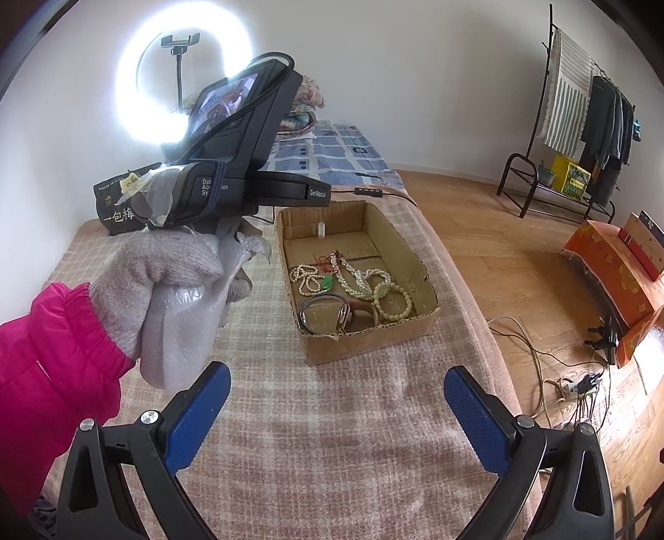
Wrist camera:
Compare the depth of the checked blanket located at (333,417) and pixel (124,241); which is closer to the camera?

checked blanket located at (333,417)

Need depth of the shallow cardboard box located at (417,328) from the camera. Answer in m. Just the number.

0.281

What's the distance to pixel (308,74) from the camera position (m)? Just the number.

1.239

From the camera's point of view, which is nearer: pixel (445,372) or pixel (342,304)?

pixel (445,372)

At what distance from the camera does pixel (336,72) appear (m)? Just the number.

1.238

